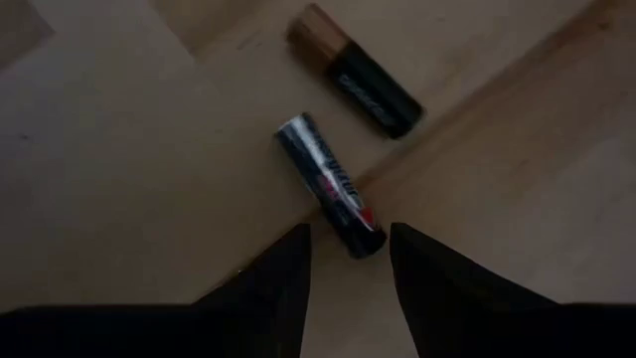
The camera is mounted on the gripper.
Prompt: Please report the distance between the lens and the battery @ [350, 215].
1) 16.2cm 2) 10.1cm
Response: 2

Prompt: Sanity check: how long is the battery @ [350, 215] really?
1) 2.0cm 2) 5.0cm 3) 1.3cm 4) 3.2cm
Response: 2

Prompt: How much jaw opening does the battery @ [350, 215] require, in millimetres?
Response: 12mm.

